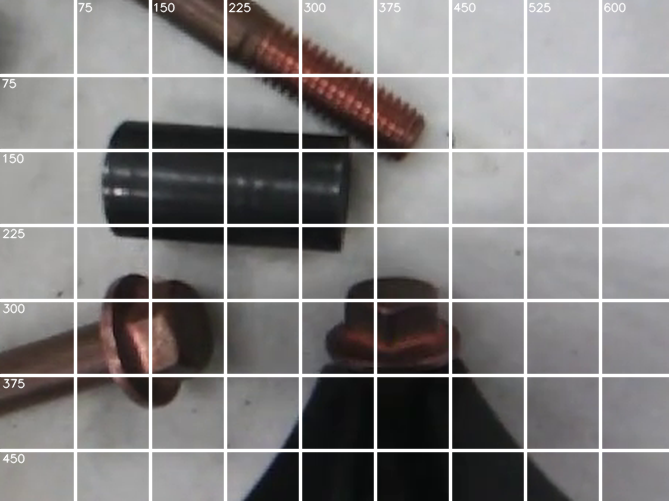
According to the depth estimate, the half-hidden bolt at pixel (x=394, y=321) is 4.0 in from the camera.
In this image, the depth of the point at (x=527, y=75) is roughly 4.2 in.
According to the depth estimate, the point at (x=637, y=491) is 4.6 in from the camera.
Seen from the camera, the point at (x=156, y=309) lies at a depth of 4.2 in.
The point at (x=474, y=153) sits 4.3 in from the camera.
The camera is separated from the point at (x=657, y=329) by 4.4 in.
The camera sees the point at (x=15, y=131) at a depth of 4.5 in.
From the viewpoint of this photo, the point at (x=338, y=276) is 4.5 in away.
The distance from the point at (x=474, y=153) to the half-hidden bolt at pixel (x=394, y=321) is 1.1 in.
